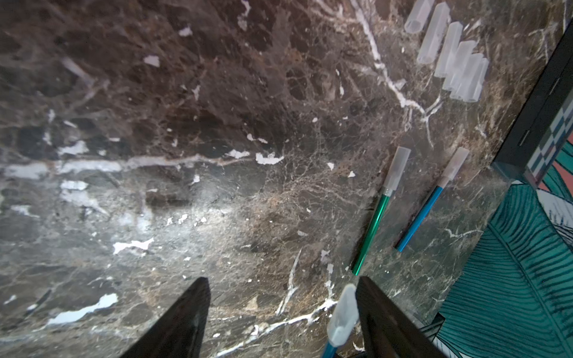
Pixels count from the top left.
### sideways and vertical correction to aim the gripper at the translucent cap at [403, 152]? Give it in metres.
right 0.119, up 0.017

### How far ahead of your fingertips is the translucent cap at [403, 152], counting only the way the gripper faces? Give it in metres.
0.121

